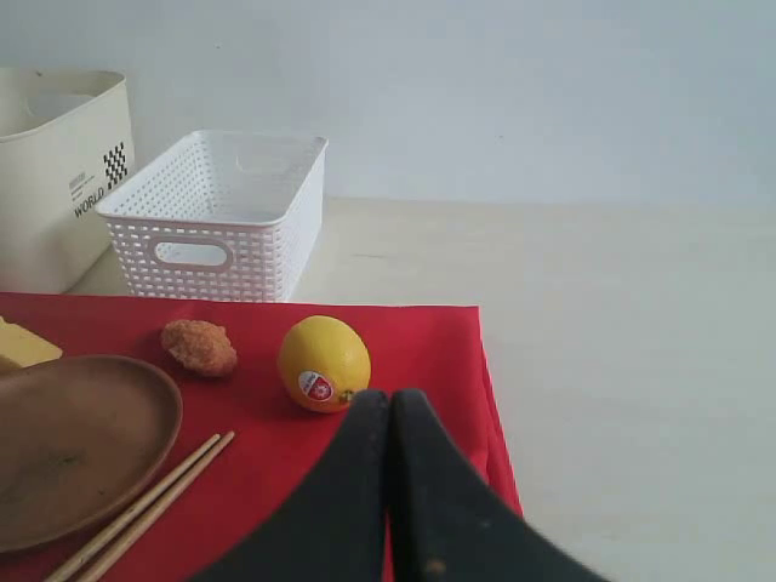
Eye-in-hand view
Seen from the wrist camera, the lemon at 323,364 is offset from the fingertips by 1.5 inches left.
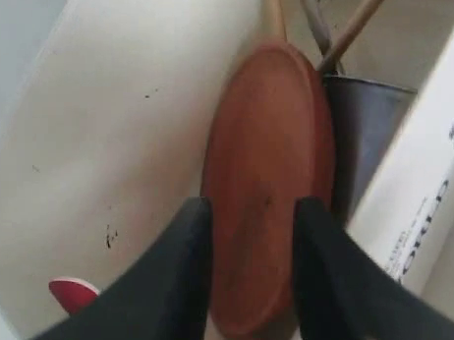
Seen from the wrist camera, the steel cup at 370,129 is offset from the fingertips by 2.0 inches right.
